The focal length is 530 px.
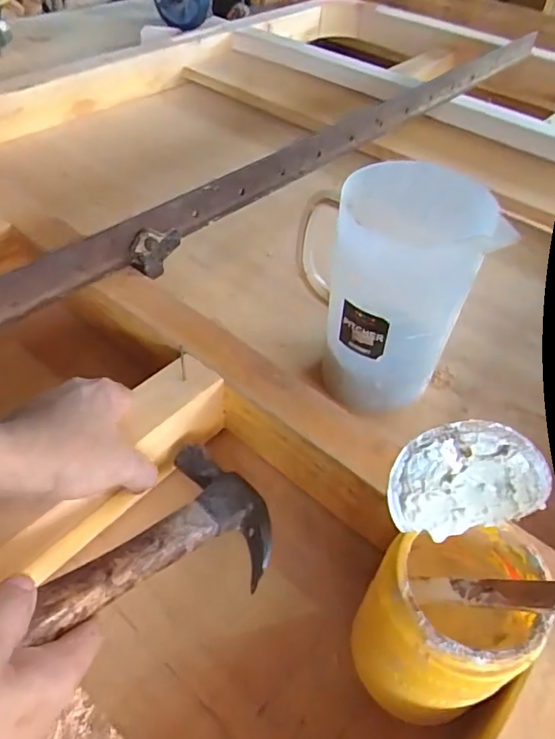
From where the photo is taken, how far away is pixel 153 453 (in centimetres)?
44.4

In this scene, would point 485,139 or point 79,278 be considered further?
point 485,139

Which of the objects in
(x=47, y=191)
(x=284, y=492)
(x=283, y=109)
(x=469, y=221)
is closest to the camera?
(x=469, y=221)

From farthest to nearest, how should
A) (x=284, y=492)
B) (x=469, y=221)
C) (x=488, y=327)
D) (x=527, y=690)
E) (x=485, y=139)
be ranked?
(x=485, y=139) > (x=488, y=327) > (x=284, y=492) > (x=469, y=221) > (x=527, y=690)

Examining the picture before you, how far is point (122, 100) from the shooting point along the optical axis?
991 millimetres

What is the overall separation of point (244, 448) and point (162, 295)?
18.2 cm

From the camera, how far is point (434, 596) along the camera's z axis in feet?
1.093

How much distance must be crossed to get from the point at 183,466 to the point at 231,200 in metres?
0.347

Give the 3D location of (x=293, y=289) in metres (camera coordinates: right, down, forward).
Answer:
(0.021, -0.103, 0.691)

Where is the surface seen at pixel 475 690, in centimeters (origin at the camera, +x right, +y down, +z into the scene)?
(10.7, 17.3, 28.8)

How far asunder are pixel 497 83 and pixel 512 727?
114.8 cm

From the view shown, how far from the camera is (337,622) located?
1.356 ft

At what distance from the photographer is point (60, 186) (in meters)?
0.818

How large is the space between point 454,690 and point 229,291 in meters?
0.499

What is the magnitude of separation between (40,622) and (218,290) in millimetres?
450

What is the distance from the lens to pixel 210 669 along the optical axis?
1.291 ft

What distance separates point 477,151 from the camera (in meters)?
0.878

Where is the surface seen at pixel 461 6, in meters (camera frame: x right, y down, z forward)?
(0.774, -1.526, 2.239)

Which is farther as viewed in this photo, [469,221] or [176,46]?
[176,46]

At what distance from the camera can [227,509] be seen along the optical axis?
0.420 m

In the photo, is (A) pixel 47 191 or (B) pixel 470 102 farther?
(B) pixel 470 102

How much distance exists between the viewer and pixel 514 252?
2.432 ft

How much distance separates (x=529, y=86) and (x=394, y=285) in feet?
3.063
